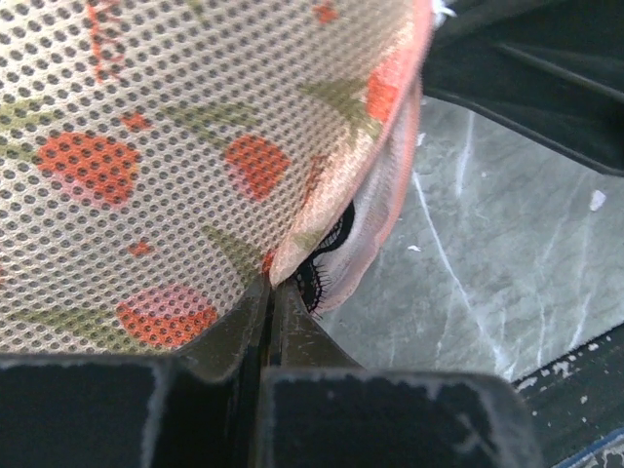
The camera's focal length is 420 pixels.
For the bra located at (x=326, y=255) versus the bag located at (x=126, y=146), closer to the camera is the bag.
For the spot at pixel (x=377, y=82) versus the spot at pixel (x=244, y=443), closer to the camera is the spot at pixel (x=244, y=443).
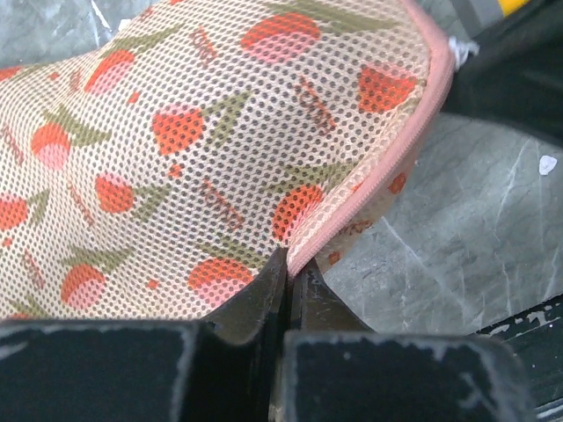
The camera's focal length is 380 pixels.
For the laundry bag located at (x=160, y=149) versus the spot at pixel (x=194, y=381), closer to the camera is the spot at pixel (x=194, y=381).
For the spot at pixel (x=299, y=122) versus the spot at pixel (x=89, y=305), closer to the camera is the spot at pixel (x=299, y=122).
